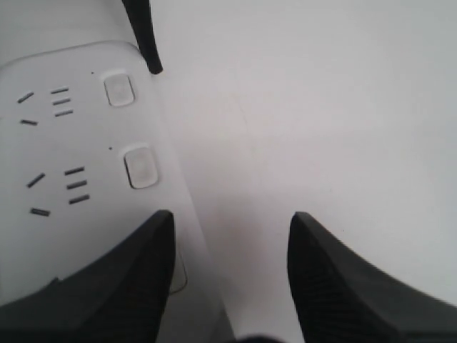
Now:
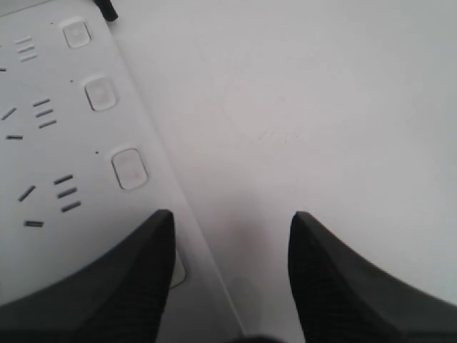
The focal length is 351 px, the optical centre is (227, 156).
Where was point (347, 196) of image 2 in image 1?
hidden
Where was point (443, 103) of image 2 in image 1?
out of view
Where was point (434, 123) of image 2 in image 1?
out of view
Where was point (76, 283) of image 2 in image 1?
on the gripper
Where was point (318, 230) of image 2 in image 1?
on the gripper
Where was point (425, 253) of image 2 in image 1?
out of view
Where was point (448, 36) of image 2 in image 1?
out of view
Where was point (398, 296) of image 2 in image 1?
on the gripper
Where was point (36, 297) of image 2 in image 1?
on the gripper
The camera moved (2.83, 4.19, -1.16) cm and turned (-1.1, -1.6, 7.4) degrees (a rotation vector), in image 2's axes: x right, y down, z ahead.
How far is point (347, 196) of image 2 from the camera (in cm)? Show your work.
In image 1: hidden, so can't triangulate
Depth ≈ 16.5 cm
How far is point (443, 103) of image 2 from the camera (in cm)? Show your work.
In image 1: out of view, so can't triangulate
Depth ≈ 18.7 cm
